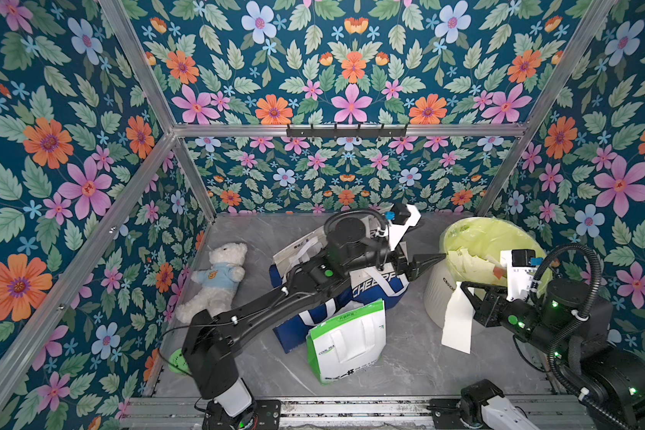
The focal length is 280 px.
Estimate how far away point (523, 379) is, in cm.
81.3
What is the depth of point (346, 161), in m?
1.075
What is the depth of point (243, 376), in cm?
82.2
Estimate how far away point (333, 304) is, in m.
0.759
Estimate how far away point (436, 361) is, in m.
0.846
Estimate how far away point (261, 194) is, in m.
1.187
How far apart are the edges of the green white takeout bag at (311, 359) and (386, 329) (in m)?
0.206
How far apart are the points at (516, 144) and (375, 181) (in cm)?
50.4
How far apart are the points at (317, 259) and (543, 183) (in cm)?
81.6
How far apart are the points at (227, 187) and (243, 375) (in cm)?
71.6
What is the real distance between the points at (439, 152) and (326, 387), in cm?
88.5
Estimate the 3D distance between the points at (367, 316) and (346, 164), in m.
0.615
